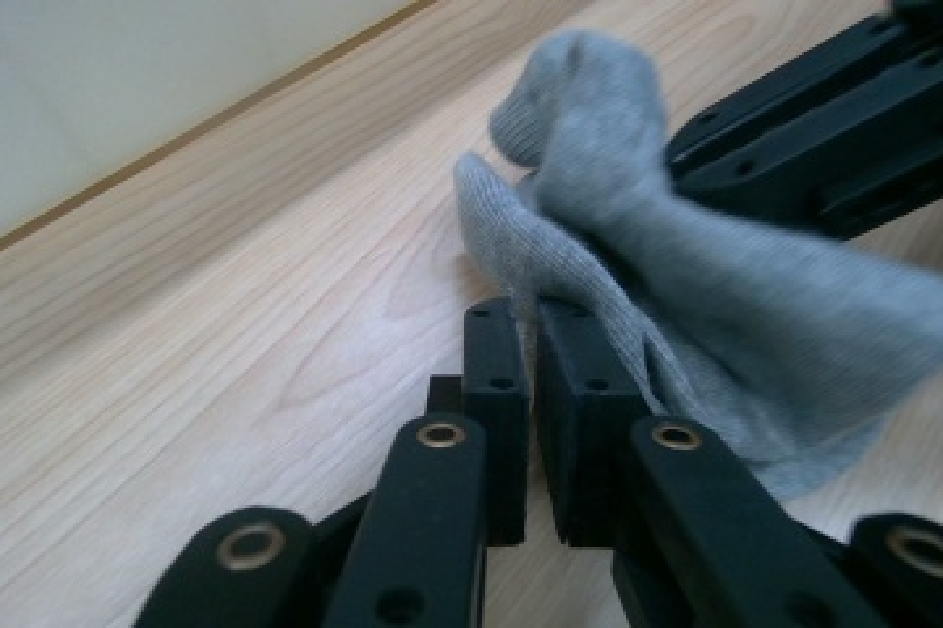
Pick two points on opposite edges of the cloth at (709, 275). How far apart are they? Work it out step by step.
Actual size: about 8.6 cm
Endpoints: (490, 124), (895, 404)
Apparent size = sqrt((895 - 490)^2 + (404 - 124)^2) = 492 px
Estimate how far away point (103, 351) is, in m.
0.126
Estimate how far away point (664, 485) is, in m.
0.051
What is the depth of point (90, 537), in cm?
10.5
